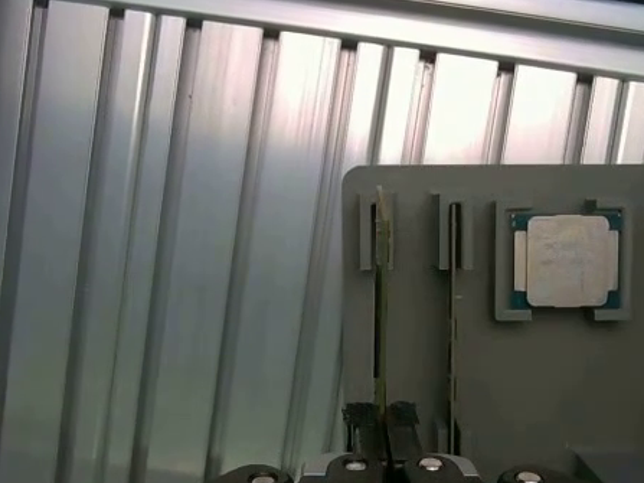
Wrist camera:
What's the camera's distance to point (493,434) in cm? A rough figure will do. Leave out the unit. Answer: 28
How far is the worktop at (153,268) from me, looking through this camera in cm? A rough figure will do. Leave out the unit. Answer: 30
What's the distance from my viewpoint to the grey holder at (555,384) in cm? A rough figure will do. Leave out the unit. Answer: 28
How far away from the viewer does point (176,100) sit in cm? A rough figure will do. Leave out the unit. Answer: 30
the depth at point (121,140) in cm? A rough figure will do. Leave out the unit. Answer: 30
